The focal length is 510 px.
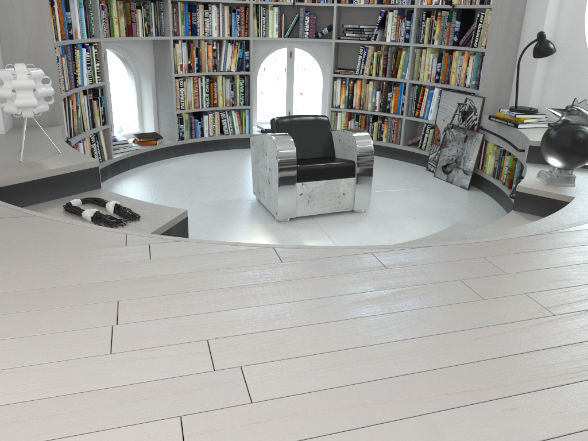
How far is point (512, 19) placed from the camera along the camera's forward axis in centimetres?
462

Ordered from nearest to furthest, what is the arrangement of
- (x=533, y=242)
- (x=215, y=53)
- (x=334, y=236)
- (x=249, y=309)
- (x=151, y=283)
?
(x=249, y=309)
(x=151, y=283)
(x=533, y=242)
(x=334, y=236)
(x=215, y=53)

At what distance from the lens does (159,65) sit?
217 inches

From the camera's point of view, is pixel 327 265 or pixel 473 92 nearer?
pixel 327 265

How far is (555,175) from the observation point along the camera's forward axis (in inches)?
132

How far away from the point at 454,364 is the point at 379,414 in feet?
0.92

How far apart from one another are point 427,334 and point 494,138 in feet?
12.0

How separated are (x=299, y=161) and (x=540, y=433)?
3255 mm

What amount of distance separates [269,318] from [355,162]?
8.98 feet

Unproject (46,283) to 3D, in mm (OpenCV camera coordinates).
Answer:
(-782, 249, 1610)

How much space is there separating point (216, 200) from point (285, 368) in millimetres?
3241

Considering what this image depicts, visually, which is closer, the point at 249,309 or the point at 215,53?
the point at 249,309

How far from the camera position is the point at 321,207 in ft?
13.3

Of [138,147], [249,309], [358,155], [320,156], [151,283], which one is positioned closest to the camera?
[249,309]

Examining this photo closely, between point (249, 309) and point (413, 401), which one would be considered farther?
point (249, 309)

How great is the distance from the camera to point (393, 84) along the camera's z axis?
5.70 m

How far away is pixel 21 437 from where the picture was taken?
3.38 feet

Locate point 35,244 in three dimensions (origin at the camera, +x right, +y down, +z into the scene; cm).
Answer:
(-95, 15, 187)

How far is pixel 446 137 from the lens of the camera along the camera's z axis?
16.8 feet

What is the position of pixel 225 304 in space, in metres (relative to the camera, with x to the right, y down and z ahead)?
(-0.20, 0.30, 1.53)

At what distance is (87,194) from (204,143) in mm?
3050

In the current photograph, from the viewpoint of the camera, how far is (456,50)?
17.2 ft

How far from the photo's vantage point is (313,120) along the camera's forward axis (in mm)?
4409
